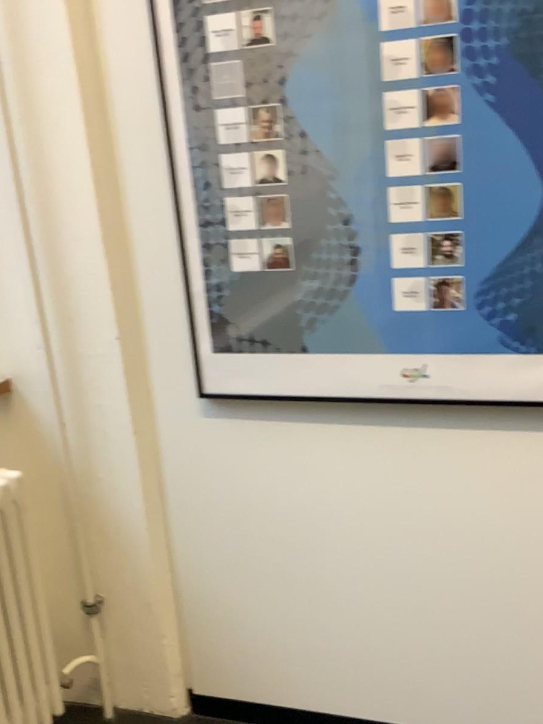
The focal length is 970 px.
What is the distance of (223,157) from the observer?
1906mm

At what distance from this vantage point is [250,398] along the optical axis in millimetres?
2036

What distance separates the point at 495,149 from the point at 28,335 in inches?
43.4

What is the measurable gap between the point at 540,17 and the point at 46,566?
1569mm

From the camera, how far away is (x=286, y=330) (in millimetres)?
1956

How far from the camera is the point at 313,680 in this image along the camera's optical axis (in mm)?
2188

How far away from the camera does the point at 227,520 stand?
216 cm

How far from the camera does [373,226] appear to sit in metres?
1.83

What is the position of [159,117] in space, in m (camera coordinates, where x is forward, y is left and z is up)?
(1.96, 0.22, 0.48)

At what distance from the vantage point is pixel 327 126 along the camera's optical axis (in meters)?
1.81

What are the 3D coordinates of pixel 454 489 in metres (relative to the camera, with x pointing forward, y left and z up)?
(1.94, -0.37, -0.26)

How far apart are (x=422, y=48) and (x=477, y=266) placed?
0.39 m

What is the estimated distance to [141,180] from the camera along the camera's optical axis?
2007 millimetres

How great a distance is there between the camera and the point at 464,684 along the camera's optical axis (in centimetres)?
205

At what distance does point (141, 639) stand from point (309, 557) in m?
0.52

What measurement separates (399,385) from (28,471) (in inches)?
36.1

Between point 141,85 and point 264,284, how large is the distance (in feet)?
1.51

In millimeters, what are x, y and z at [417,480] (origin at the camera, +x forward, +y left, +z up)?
(1961, -298, -241)
